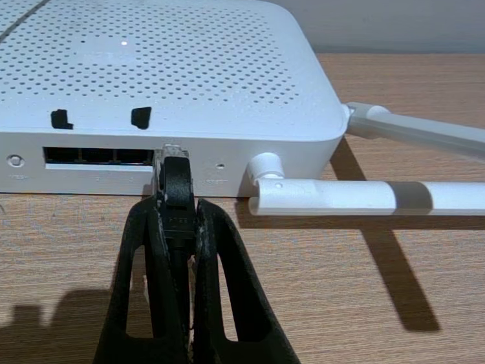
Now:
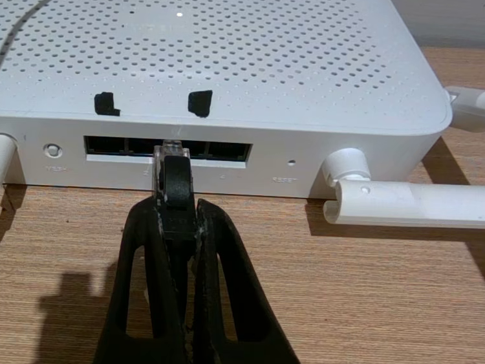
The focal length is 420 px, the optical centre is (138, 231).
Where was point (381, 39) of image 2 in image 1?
[290, 64]
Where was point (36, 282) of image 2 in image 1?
[4, 276]
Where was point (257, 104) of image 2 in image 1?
[189, 118]
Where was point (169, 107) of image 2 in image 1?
[115, 121]
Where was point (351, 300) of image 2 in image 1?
[275, 280]
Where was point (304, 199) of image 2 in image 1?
[234, 198]
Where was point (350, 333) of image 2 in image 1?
[274, 305]
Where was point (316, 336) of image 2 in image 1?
hidden
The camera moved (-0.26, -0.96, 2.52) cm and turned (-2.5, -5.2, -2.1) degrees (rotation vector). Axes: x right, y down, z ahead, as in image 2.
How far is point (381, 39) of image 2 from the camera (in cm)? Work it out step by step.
In image 1: (290, 64)
Lens distortion: small
With the camera's turn undone = (290, 64) rotated by (2.5, 5.2, 2.1) degrees = (345, 42)
Parallax in x = 345 − 381 = -36 px
Pixels from centre = 345 − 138 = 207 px
Depth = (focal length × move right − pixels from centre × move ahead) ÷ parallax = (420 × (-0.26) − 207 × 2.52) ÷ (-36) = (-109.2 − 521.64) ÷ (-36) = -630.84 ÷ (-36) = 17.5 cm
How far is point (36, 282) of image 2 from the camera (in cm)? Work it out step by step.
In image 1: (4, 276)
Lens distortion: small
With the camera's turn undone = (4, 276) rotated by (2.5, 5.2, 2.1) degrees = (44, 253)
Parallax in y = 253 − 282 = -29 px
Pixels from centre = 253 − 231 = 22 px
Depth = (focal length × move down − pixels from centre × move ahead) ÷ parallax = (420 × (-0.96) − 22 × 2.52) ÷ (-29) = (-403.2 − 55.44) ÷ (-29) = -458.64 ÷ (-29) = 15.8 cm
